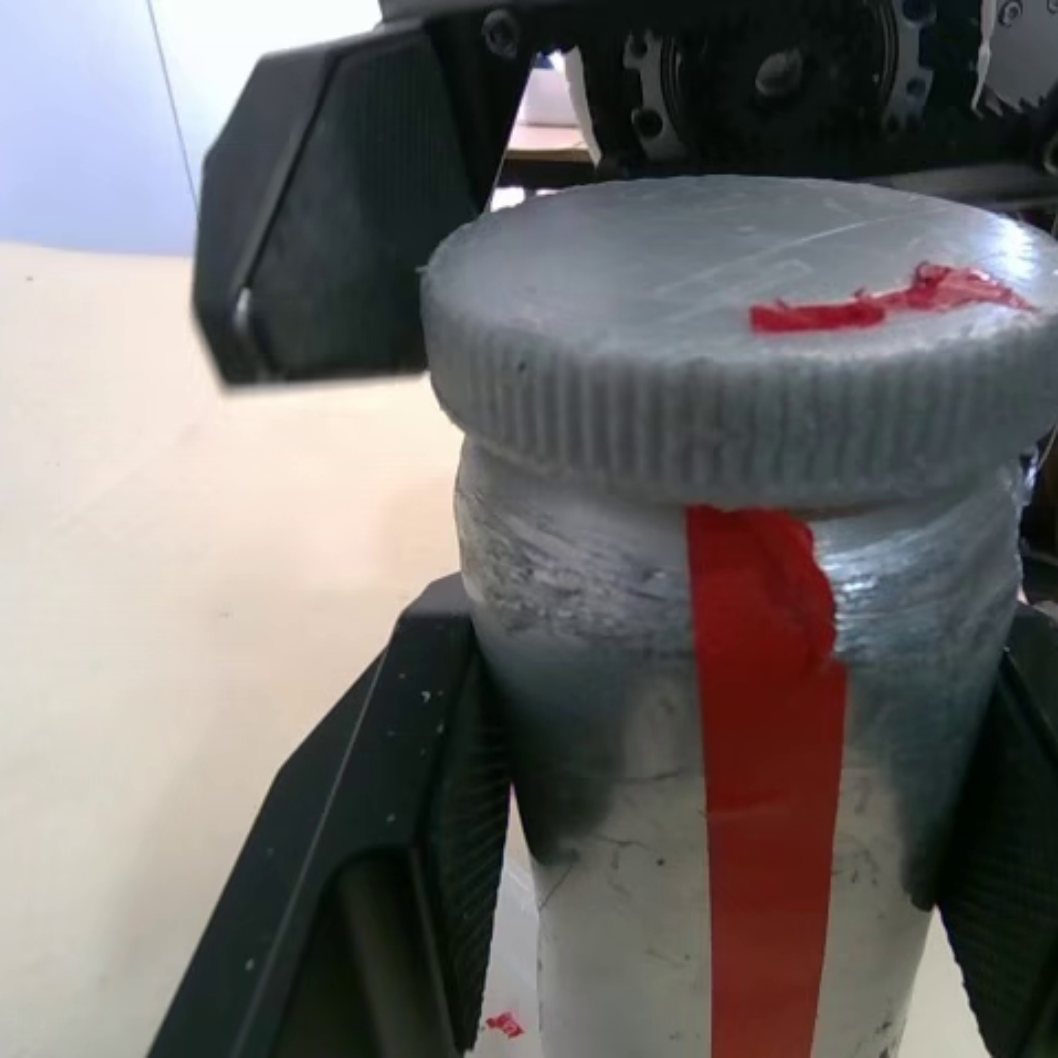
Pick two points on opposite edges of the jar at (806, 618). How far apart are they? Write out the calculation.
Physical size ≈ 4.2 cm
Edge pixels: (473, 618), (1008, 618)
Size in pixels = 1008 - 473 = 535 px
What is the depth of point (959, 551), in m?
0.060
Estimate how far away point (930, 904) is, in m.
0.080
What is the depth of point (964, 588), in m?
0.061
